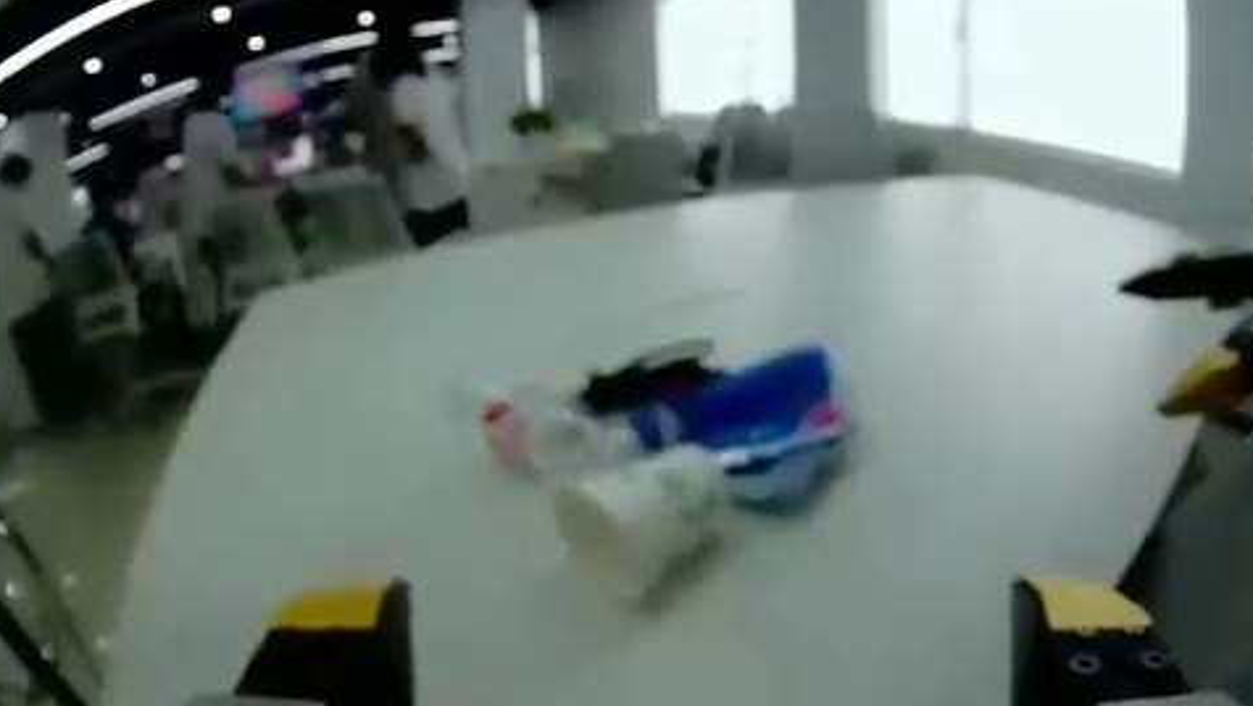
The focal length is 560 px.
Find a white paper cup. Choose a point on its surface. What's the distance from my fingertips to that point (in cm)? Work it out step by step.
Where the fingertips would meet: pixel (694, 571), depth ≈ 12.4 cm
White paper cup: pixel (633, 520), depth ≈ 27.2 cm
Forward = object depth − fingertip depth = 27.2 − 12.4 = 14.8 cm
Right of the fingertips ≈ -3.4 cm
Down from the fingertips ≈ 3.2 cm
Total distance = √(forward² + right² + down²) = √(14.8² + (-3.4)² + 3.2²) = 15.5 cm
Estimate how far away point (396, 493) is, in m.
0.367
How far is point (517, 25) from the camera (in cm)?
477.9
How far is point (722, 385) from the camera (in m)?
0.408
